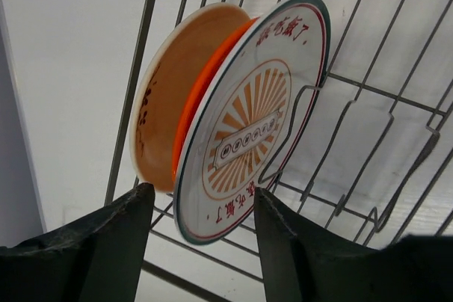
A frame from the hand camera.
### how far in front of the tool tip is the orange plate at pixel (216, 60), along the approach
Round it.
6 centimetres

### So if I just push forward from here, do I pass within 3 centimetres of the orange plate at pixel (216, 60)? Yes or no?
no

